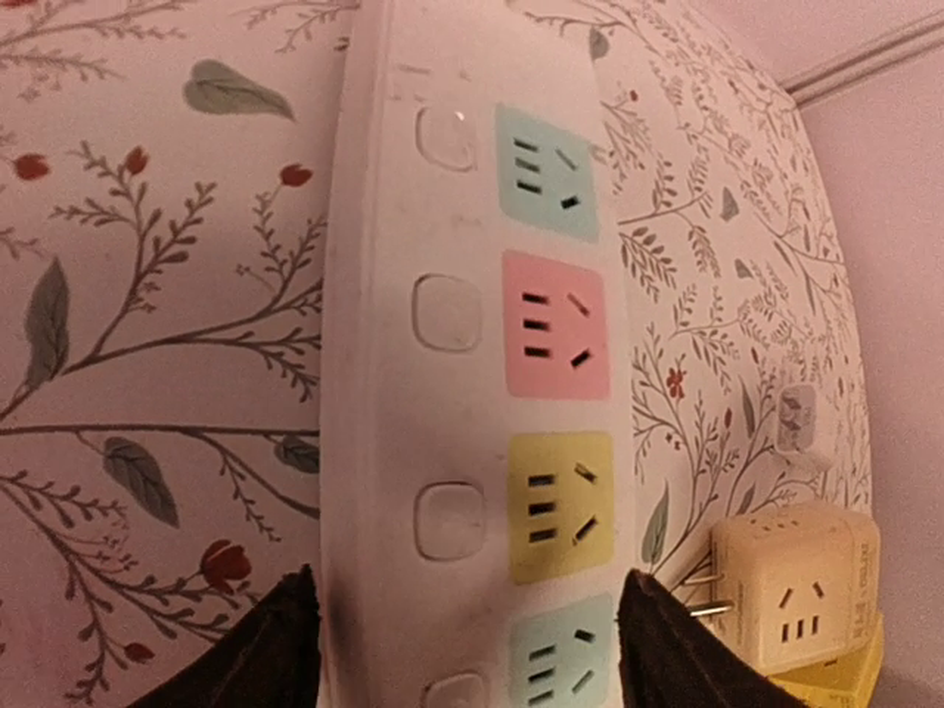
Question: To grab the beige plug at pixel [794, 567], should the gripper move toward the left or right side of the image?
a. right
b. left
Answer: a

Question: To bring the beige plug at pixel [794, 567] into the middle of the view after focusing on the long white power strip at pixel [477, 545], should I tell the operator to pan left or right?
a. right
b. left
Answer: a

